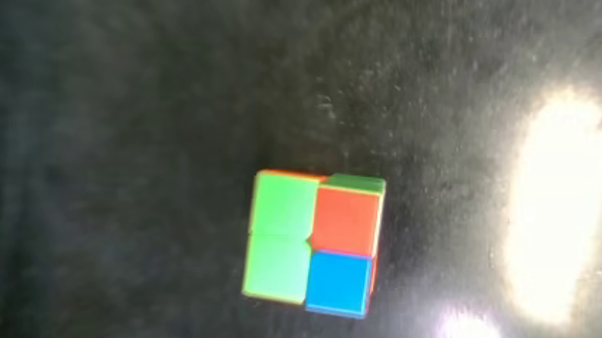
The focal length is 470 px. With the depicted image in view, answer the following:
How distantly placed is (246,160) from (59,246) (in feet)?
0.388

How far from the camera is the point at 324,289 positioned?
0.188 meters

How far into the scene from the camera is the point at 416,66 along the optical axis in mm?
232

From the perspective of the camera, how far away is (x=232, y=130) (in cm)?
25.2

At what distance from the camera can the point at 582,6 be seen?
0.216 meters

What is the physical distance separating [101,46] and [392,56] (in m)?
0.153

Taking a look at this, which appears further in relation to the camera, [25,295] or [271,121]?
[25,295]

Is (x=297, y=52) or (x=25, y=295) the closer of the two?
(x=297, y=52)

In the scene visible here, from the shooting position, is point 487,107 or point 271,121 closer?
point 487,107

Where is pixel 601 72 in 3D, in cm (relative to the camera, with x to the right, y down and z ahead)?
(14.2, -4.6, 21.4)

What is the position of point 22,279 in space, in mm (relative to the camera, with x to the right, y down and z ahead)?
(-157, 63, 277)

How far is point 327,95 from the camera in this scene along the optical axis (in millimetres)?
242

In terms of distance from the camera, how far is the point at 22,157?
276mm

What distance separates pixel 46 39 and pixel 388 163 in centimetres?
19.4

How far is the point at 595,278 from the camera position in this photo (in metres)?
0.214

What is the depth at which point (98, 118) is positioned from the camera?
267 mm

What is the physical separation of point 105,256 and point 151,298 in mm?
35

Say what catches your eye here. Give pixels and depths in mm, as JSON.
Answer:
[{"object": "small colour cube", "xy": [317, 245], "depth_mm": 189}]
